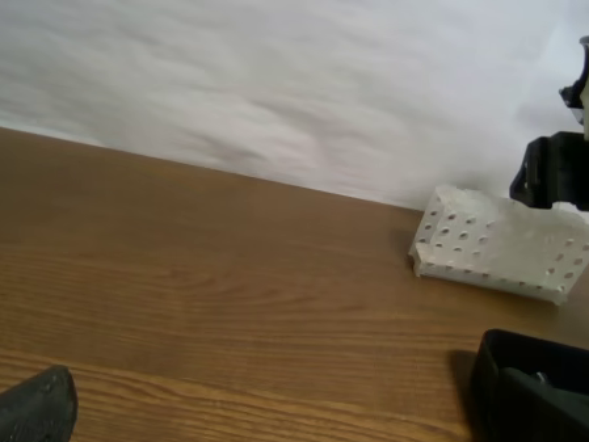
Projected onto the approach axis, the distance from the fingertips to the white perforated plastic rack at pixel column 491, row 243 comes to 35.3 cm.
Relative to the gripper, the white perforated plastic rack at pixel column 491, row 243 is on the right.
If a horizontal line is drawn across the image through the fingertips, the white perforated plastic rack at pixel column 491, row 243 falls above it.
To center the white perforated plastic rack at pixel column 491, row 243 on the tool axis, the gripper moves 20.8 cm to the right and 13.8 cm down.
